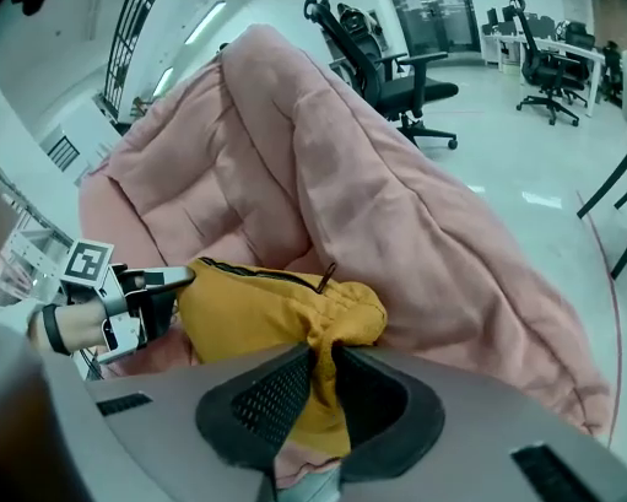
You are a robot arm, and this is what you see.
Of the pair pixel column 210, row 123 and pixel column 353, row 123, the one farther out is pixel column 210, row 123.
Of the pair pixel column 341, row 106 and pixel column 264, row 249, the one farther out is pixel column 264, row 249.
Of the pair pixel column 271, row 262 and pixel column 355, row 104, the one farther out is pixel column 271, row 262.
The camera sees pixel column 193, row 219 at a depth of 38.1 cm.
Measured point to point, pixel column 210, row 123 and pixel column 355, row 104 are 32.4 cm apart.
Taking depth into account, pixel column 341, row 106 and pixel column 271, row 262 are 30.0 cm apart.
The vector from pixel column 353, row 123 to pixel column 193, row 219 has a length of 38.6 cm.
